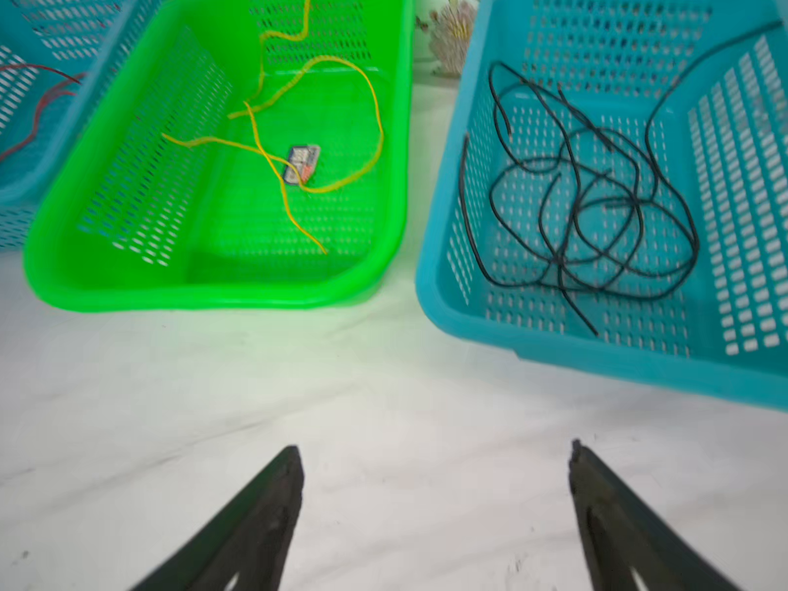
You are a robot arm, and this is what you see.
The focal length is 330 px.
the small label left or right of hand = Left
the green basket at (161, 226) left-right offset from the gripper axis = Left by 25 cm
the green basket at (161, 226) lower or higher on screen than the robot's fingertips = Higher
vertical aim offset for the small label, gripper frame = Up by 4 cm
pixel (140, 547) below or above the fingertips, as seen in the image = Below
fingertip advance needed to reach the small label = 32 cm
